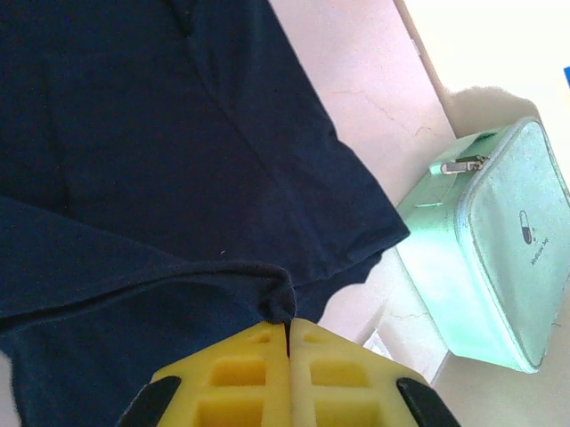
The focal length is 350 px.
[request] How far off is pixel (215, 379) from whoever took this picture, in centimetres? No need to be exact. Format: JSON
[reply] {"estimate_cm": 7}
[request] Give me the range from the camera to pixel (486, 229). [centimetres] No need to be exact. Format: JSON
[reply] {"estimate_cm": 35}
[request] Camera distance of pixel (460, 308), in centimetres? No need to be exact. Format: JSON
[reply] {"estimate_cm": 38}
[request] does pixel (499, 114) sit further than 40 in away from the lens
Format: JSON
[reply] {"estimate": false}
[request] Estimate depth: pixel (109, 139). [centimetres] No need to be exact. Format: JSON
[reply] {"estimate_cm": 24}
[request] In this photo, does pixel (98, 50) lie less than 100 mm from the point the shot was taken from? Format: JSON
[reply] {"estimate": false}
